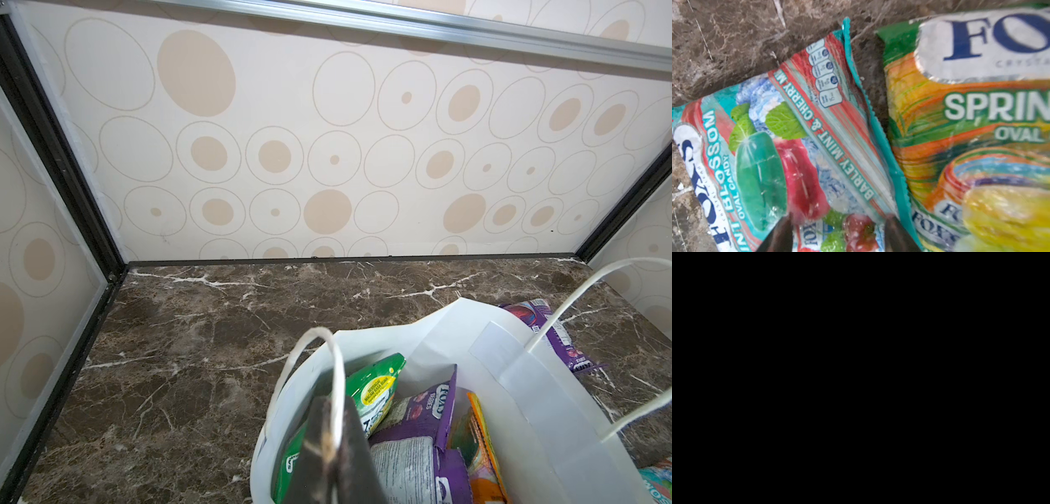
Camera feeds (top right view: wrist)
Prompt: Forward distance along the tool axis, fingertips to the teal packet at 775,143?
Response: 2.4 centimetres

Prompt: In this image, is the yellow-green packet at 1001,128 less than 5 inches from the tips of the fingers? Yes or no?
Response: yes

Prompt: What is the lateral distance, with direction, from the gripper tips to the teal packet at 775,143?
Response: left: 3.3 centimetres

